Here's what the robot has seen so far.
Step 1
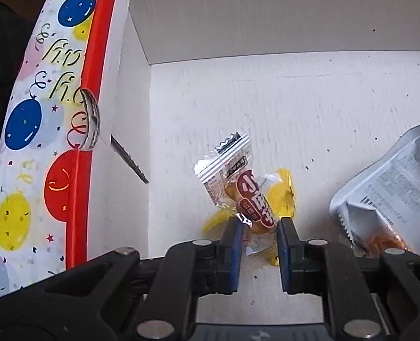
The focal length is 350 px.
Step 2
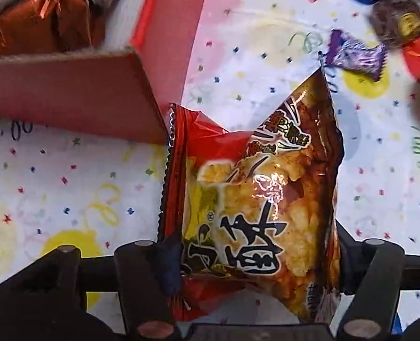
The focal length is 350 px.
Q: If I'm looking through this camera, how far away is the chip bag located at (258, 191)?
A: around 101 millimeters
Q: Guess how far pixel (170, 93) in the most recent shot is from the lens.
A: around 166 millimeters
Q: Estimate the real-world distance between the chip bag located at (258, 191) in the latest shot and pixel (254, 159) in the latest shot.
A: around 11 millimeters
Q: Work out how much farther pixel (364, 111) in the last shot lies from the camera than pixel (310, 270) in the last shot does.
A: around 110 millimeters
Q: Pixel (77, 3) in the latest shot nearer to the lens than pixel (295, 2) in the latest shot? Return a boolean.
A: true
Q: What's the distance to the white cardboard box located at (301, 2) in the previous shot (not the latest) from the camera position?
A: around 214 millimeters
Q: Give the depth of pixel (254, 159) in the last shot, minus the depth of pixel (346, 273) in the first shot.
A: 26 millimeters
